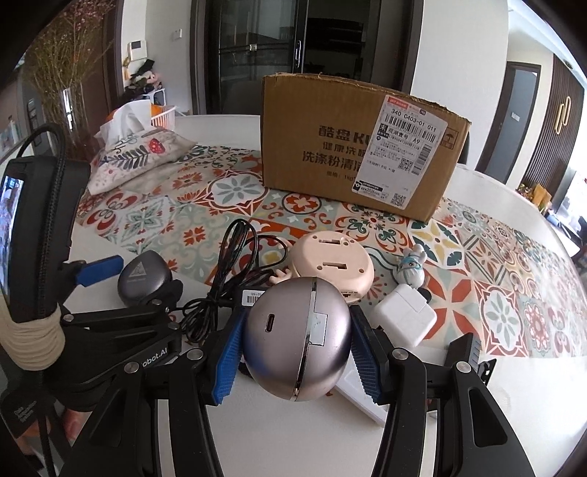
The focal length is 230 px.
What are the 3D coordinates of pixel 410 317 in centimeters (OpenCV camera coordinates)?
(8.3, 4.8, 14.6)

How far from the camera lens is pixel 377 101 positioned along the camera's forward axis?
0.18m

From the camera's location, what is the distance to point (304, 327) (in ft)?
0.30

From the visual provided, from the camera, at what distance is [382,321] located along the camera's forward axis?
0.15m

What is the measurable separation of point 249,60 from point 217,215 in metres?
1.65

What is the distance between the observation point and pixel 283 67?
1167mm

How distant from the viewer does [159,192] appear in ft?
0.95

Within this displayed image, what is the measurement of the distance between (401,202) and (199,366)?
10.70 inches

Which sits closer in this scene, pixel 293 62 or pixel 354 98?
pixel 354 98

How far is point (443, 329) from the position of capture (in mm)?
168

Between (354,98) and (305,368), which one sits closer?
(305,368)

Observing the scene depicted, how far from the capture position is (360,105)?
0.19 meters

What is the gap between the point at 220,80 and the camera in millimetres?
1312

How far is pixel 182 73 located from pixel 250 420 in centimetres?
207.6

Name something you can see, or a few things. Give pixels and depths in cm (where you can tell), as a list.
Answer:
- silver egg-shaped case (297, 334): 9.0 cm
- patterned mat (514, 294)
- cardboard box (352, 146): 22.3 cm

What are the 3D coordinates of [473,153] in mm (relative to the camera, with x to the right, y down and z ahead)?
(1198, -671, 1068)

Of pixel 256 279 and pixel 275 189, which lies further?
pixel 275 189

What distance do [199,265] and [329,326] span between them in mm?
156
